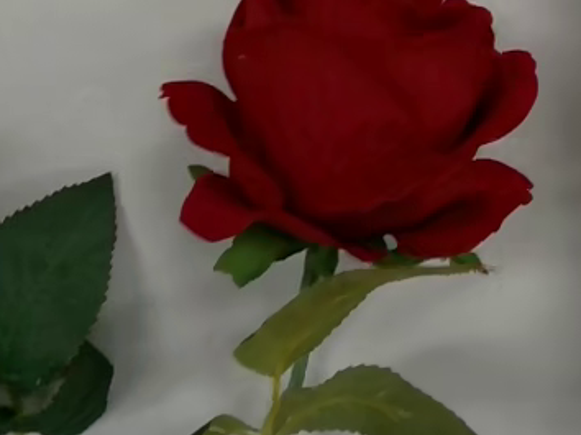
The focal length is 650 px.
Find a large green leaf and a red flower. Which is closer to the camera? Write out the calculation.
Large green leaf: at (32, 294), depth ≈ 19.6 cm
Red flower: at (340, 104), depth ≈ 13.4 cm
Comparison: 13.4 < 19.6
Closer: red flower
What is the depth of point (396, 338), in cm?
21.1
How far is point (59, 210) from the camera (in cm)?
20.0
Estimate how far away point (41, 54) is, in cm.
19.6
